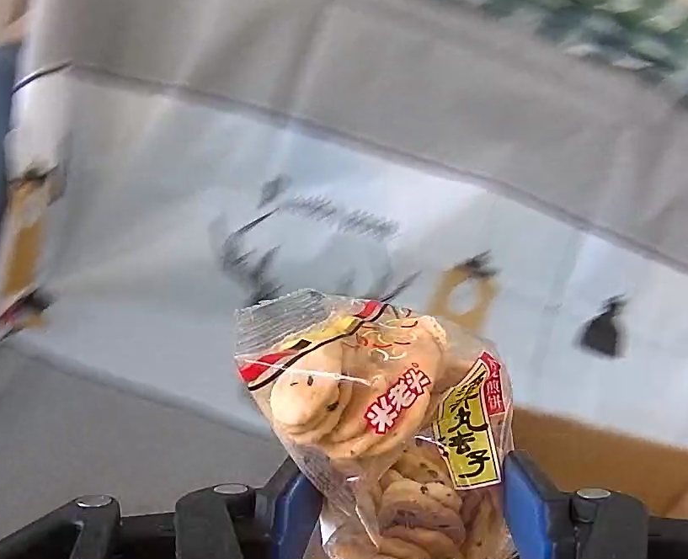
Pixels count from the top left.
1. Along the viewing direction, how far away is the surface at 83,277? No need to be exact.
535 mm
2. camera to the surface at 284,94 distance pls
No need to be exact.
556 mm
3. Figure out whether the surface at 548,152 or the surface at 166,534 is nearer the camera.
the surface at 166,534
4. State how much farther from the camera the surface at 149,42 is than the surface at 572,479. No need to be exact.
125 mm
